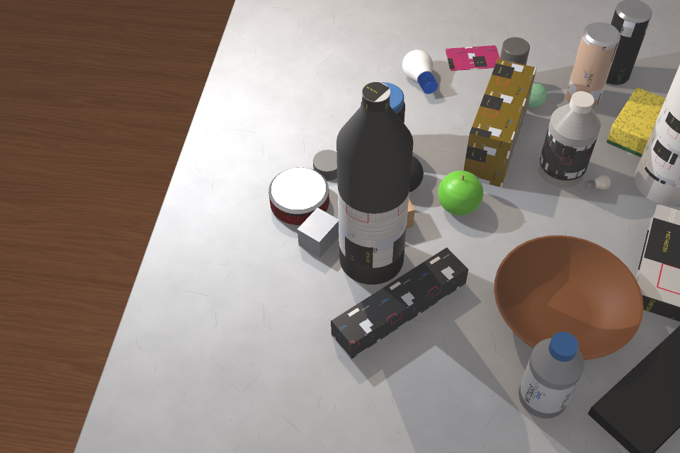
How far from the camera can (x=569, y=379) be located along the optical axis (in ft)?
2.992

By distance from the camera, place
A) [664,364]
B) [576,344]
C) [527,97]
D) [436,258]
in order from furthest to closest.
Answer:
1. [527,97]
2. [436,258]
3. [664,364]
4. [576,344]

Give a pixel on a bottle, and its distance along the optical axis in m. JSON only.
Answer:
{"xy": [551, 376], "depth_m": 0.912}

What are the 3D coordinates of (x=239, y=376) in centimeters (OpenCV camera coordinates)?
(-12.5, 18.6, 102.5)

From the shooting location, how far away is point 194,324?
1070mm

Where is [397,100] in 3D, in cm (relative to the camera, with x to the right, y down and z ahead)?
(7.9, -17.6, 114.9)

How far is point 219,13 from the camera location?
289.8cm

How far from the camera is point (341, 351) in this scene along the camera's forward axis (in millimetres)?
1044

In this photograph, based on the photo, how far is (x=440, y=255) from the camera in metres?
1.086

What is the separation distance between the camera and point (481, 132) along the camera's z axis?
1138 mm

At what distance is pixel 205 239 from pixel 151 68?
1727 millimetres

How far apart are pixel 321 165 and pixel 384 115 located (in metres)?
0.322

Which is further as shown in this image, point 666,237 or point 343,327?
point 666,237

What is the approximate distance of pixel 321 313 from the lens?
1.077 metres

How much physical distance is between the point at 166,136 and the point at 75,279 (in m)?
0.557

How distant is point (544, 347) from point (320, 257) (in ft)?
1.124

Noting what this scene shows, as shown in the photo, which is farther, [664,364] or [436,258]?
[436,258]

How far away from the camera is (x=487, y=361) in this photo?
1032 millimetres
